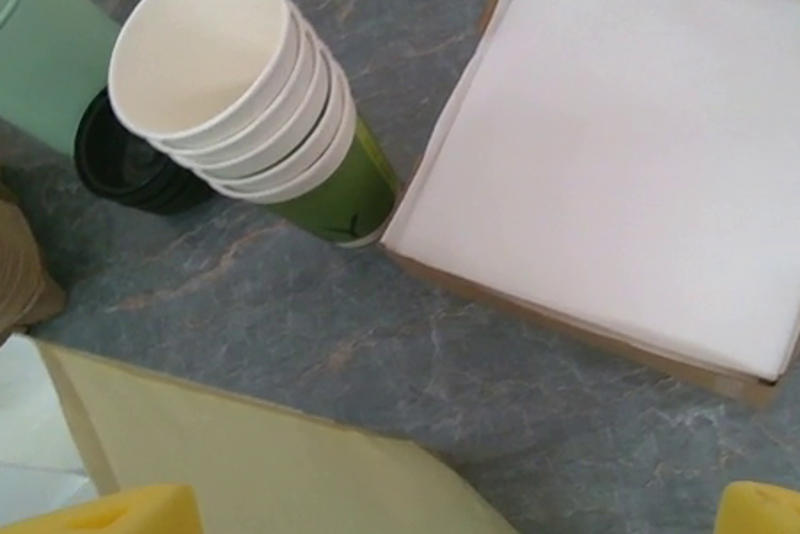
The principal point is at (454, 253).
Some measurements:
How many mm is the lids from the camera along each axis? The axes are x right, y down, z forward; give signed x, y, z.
(-222, -56, 470)
